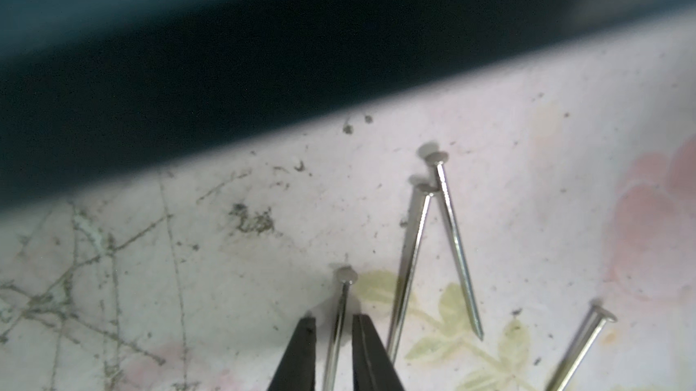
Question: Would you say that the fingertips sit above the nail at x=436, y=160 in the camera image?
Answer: No.

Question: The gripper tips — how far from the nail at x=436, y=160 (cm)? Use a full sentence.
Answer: From the end effector fingertips to the nail at x=436, y=160 it is 6.4 cm.

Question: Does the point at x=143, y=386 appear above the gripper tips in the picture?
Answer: No.

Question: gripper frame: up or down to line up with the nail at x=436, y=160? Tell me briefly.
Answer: The gripper should go up.

